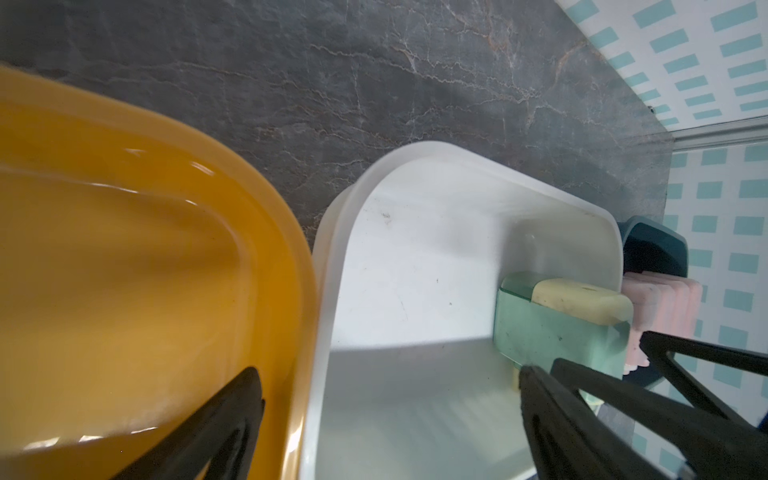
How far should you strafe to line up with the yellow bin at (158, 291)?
0.10 metres to the left
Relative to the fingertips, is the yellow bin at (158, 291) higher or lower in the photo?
higher
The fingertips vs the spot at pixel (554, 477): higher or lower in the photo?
higher
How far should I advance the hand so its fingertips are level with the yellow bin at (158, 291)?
~0.03 metres
